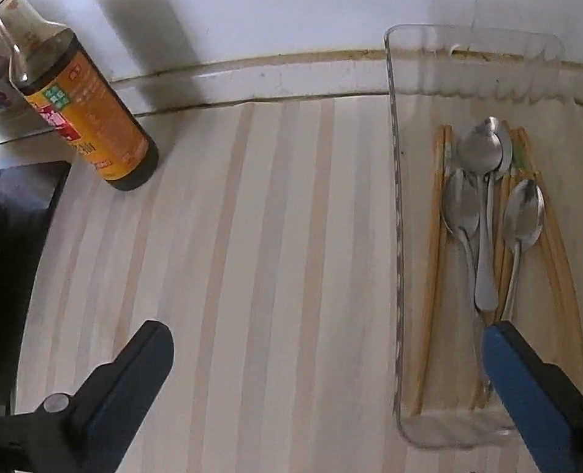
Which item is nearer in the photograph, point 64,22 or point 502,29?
point 502,29

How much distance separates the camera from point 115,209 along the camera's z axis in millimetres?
343

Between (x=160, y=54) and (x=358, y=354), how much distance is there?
324 mm

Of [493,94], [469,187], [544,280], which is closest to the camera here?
[544,280]

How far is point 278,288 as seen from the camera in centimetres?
28.0

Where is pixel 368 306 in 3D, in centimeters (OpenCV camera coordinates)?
(5.4, 5.0, 26.1)

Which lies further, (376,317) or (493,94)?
(493,94)

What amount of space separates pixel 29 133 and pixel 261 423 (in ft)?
1.598

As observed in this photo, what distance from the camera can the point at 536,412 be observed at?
2.76 inches

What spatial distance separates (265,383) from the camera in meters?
0.254

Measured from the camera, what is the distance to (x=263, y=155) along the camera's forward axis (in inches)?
13.00

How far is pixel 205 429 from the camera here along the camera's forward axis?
0.248m

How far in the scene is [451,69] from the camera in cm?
29.1

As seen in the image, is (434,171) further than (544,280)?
Yes

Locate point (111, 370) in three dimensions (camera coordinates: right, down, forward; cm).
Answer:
(-4.6, 3.5, 8.4)

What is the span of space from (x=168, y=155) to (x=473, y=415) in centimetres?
34.8

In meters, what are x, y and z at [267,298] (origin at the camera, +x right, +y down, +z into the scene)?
(-0.018, 0.047, 0.279)

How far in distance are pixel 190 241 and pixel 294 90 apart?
171mm

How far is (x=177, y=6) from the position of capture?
0.270 meters

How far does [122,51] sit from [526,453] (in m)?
0.493

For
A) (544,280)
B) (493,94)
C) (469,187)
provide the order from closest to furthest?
(544,280) → (469,187) → (493,94)

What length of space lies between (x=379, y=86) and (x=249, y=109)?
0.128 meters

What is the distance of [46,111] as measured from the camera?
23.3 centimetres
